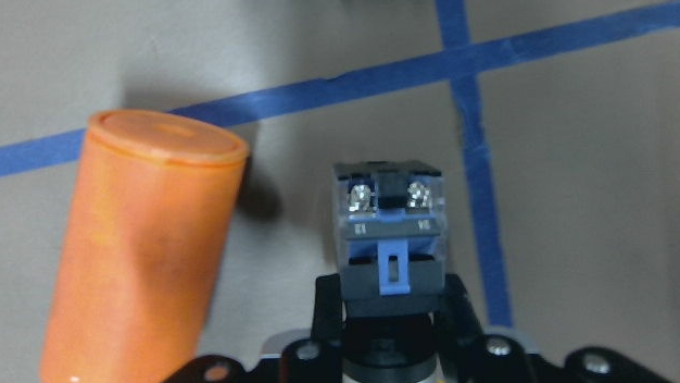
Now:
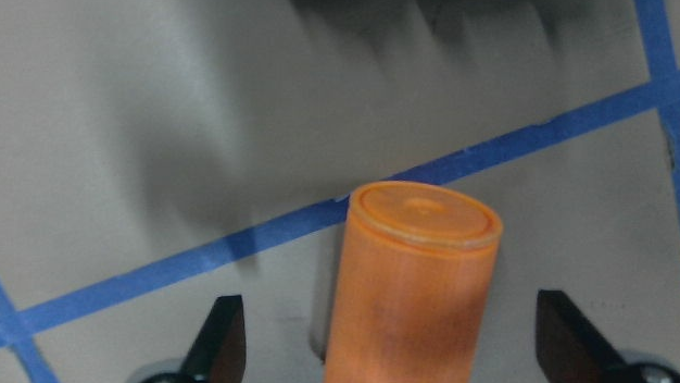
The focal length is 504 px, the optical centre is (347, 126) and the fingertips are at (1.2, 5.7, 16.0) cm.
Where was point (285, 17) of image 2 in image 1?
out of view
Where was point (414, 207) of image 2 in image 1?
[162, 129]
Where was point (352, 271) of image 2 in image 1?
[84, 177]
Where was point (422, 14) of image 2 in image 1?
out of view
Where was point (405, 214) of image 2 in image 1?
[148, 132]
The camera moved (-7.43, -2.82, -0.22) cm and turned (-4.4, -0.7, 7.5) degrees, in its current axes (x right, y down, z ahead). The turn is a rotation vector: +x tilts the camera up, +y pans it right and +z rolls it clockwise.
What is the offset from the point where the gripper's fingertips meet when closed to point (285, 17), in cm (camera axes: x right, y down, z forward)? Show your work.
Match in image 1: out of view, so can't triangulate
Depth ≈ 15.9 cm
Right of the camera = (x − centre x) × depth ÷ focal length = (285 − 347) × 15.9 ÷ 504 = -2.0 cm
Down from the camera = (y − centre y) × depth ÷ focal length = (17 − 126) × 15.9 ÷ 504 = -3.4 cm
Offset = (right, down, depth) − fingertips = (-2.0, -3.4, 15.9) − (1.2, 5.7, 16.0) = (-3.2, -9.1, -0.1) cm
Between the fingers? no
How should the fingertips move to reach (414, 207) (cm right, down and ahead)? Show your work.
Match in image 1: (162, 129)
Lens distortion: small
With the camera's turn undone = (162, 129) rotated by (4.4, 0.7, -7.5) degrees = (168, 114)
Disparity in x = 168 − 414 = -246 px
Pixels from centre = 168 − 347 = -179 px
Depth = (focal length × move right − pixels from centre × move ahead) ÷ disparity = (504 × (-7.43) − (-179) × (-0.22)) ÷ (-246) = (-3744.72 − 39.38) ÷ (-246) = -3784.1 ÷ (-246) = 15.4 cm
Right of the camera = (x − centre x) × depth ÷ focal length = (414 − 347) × 15.4 ÷ 504 = 2.0 cm
Down from the camera = (y − centre y) × depth ÷ focal length = (207 − 126) × 15.4 ÷ 504 = 2.5 cm
Offset = (right, down, depth) − fingertips = (2.0, 2.5, 15.4) − (1.2, 5.7, 16.0) = (0.8, -3.2, -0.6) cm
Between the fingers? no
